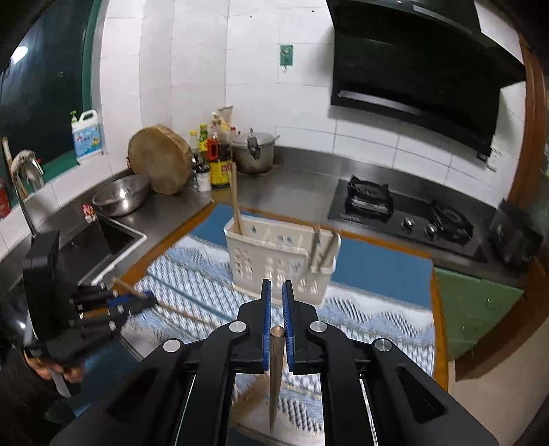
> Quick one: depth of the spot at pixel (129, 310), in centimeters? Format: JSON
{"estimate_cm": 17.9}
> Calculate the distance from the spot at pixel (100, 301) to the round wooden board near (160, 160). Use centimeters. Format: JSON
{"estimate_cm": 73.4}
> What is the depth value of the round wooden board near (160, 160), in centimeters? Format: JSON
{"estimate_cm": 74.4}
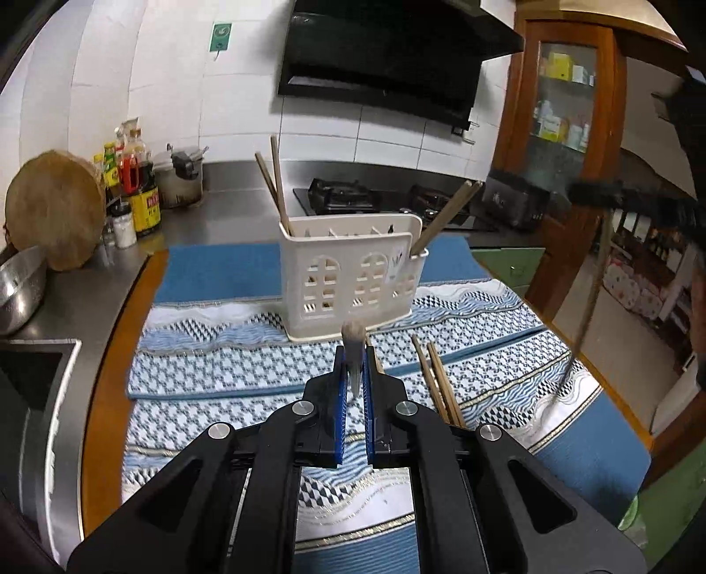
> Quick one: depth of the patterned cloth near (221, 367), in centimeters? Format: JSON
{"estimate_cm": 28.1}
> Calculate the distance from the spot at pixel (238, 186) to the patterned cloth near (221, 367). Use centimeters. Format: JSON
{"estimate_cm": 89.5}
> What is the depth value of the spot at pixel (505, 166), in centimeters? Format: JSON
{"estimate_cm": 129.0}
